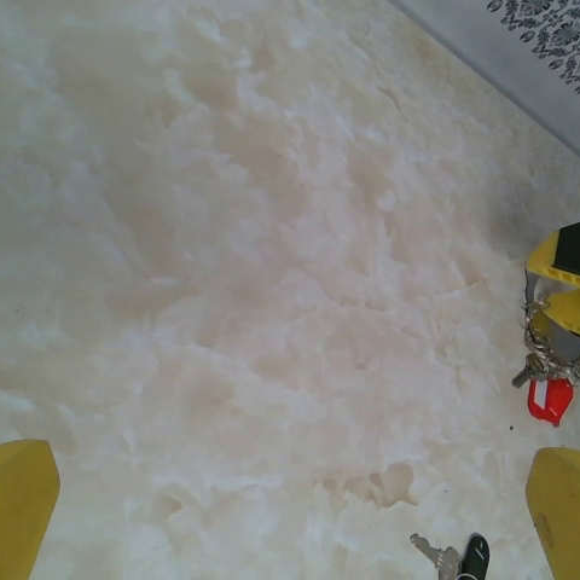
**Question:** What translation, in inches, carries the fingertip point onto the red tag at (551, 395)? Express it along the camera axes: x right, y down, z forward.
**Answer:** (9.5, 2.3, 13.4)

**Question:** Give the vector from the gripper fingertips to the silver key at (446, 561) in inches, in the camera frame with x right, y down, z forward.
**Answer:** (4.1, 5.6, 8.5)

